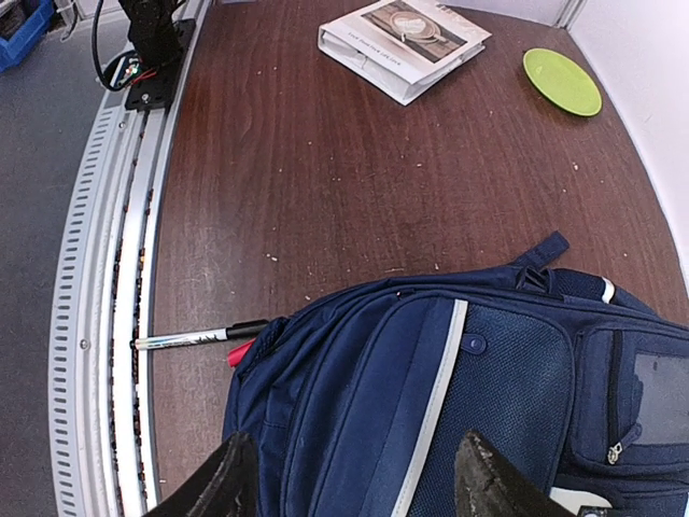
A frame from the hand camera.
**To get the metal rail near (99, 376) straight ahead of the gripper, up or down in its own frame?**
Shift down.

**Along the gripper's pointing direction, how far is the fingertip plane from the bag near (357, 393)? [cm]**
10.4 centimetres.

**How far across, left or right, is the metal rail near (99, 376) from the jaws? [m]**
My estimate is 0.250 metres left.

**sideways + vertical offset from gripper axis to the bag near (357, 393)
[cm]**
Move the gripper 0.3 centimetres right and 8.1 centimetres down.

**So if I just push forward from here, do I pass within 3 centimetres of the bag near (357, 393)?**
no

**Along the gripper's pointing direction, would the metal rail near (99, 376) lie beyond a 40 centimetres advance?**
no

